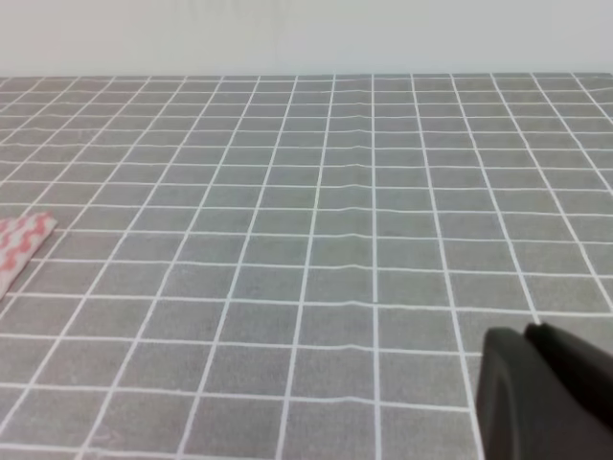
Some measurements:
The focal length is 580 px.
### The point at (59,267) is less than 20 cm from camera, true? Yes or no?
no

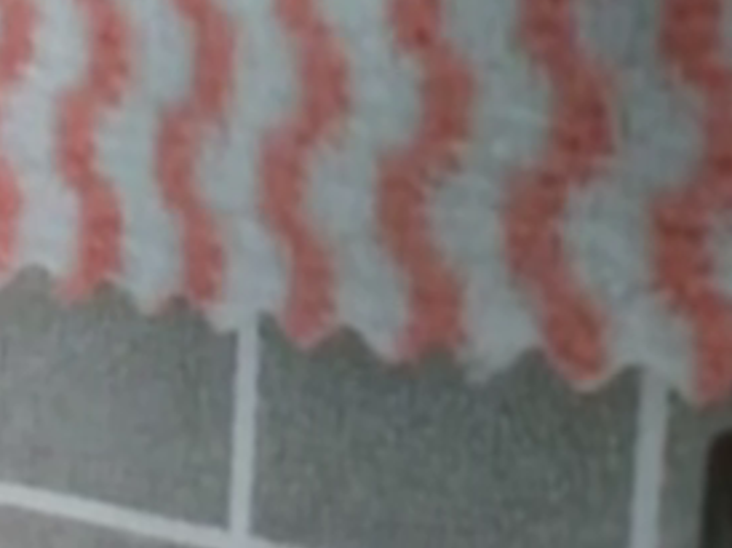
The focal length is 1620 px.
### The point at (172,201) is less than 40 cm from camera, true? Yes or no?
yes

